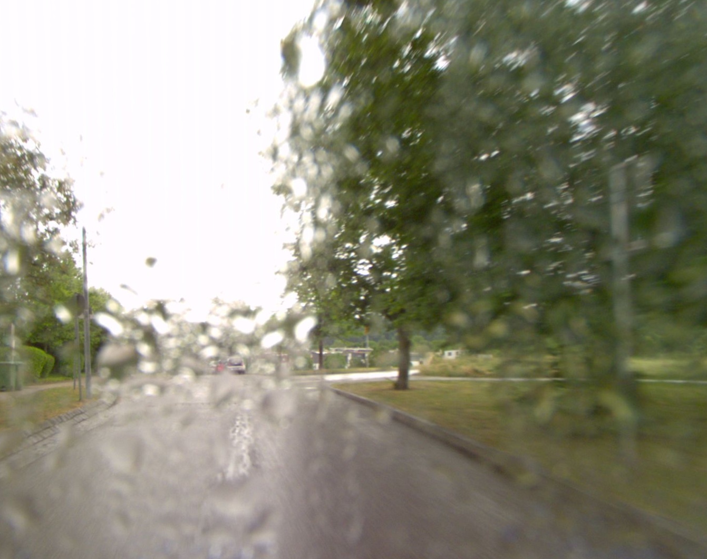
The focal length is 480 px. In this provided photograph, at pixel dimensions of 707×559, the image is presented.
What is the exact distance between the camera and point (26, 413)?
8796 millimetres

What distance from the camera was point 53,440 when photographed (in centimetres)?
733

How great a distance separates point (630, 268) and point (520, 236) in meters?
1.67

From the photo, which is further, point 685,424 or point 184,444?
point 685,424

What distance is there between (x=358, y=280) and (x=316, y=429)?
935cm

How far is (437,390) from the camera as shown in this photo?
15.7 meters

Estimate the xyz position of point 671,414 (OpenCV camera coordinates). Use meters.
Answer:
(6.02, 2.77, 11.04)

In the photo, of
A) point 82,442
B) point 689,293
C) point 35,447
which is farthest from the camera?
point 82,442

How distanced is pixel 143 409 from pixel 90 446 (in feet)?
14.6

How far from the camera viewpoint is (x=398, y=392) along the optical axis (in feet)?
49.9

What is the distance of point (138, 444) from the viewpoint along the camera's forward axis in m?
7.31

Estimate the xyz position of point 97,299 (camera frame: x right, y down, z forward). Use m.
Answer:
(-19.09, 1.22, 32.60)

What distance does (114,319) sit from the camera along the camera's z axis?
37.2 metres

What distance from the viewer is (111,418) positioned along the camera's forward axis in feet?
32.8

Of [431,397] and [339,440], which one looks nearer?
[339,440]

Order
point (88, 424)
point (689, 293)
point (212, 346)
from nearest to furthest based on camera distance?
point (689, 293), point (88, 424), point (212, 346)

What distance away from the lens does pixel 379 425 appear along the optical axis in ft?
31.6

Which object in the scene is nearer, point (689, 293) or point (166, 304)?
point (689, 293)

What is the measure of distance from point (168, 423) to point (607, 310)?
310 inches

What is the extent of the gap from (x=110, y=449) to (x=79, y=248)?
507cm

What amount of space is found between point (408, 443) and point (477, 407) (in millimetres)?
4332

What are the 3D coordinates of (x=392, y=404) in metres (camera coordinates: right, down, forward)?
(0.87, 3.18, 12.44)

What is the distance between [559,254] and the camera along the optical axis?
294 inches
